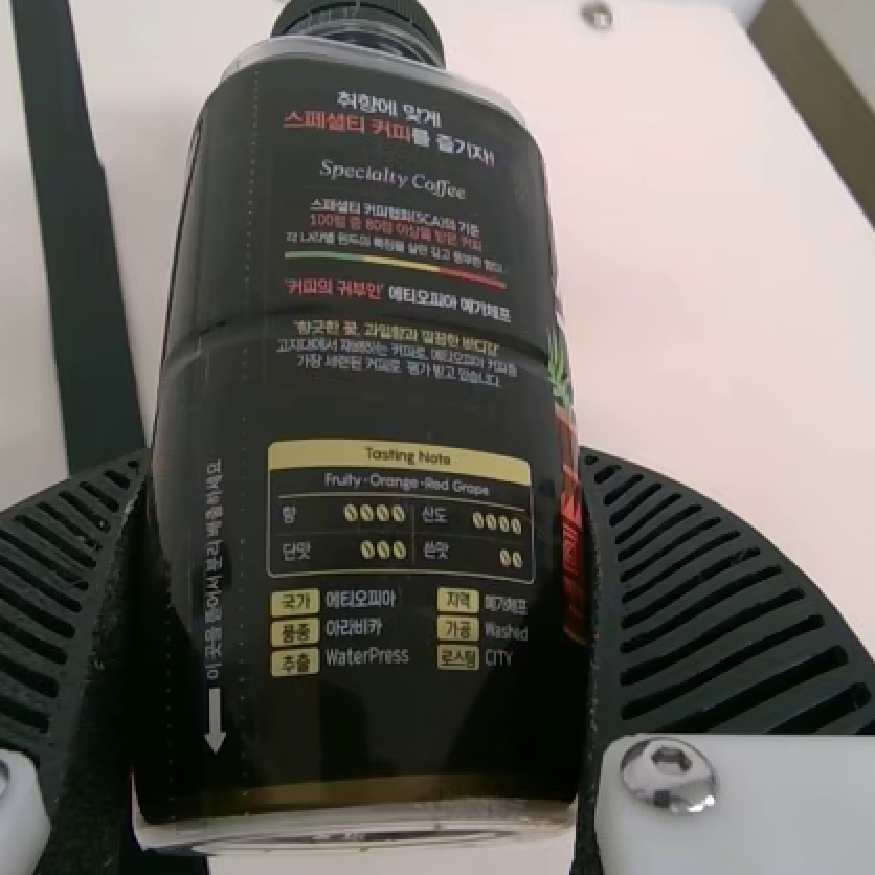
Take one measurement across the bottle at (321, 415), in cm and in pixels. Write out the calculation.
Actual span ≈ 5.3 cm
Opposite edges: (158, 415), (572, 415)
Apparent span = 572 - 158 = 414 px
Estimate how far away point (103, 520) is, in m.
0.102
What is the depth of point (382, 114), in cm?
11.0
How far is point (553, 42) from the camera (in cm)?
33.8
